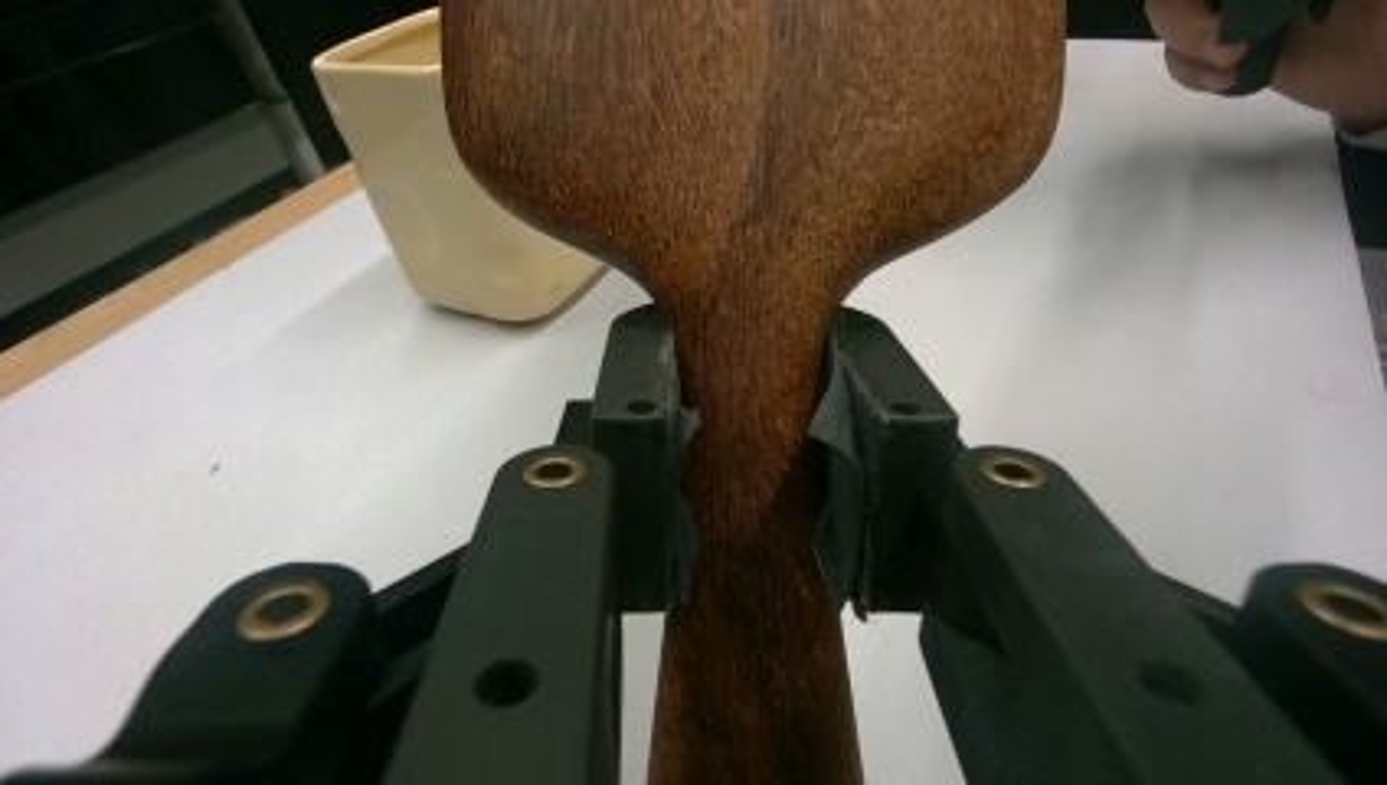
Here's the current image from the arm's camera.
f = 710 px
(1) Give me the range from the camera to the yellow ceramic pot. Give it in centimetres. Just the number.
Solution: 28.4
